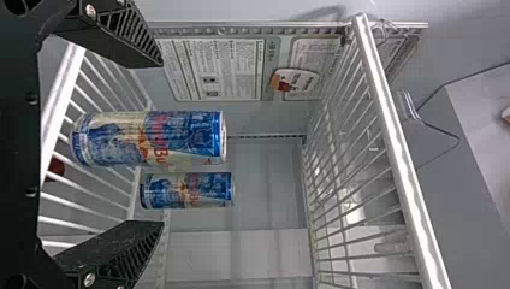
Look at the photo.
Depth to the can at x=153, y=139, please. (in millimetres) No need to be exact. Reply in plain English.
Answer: The distance between the lens and the can at x=153, y=139 is 230 millimeters.
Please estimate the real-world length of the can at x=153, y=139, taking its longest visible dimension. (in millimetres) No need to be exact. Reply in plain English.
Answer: Along its longest axis, the can at x=153, y=139 measures 137 millimeters.
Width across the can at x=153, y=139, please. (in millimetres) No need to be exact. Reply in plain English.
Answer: Edge to edge, the can at x=153, y=139 spans 49 millimeters.
